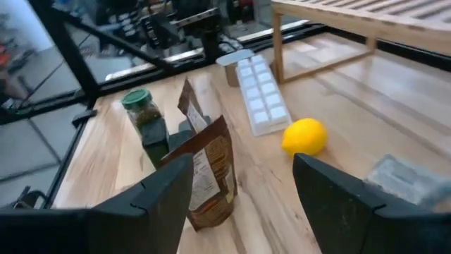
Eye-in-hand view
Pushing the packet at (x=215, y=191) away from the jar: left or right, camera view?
Right

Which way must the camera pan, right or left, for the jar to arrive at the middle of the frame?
Left

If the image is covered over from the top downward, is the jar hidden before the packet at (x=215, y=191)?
Yes

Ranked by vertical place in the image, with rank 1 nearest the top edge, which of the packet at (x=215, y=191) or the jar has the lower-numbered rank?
The jar

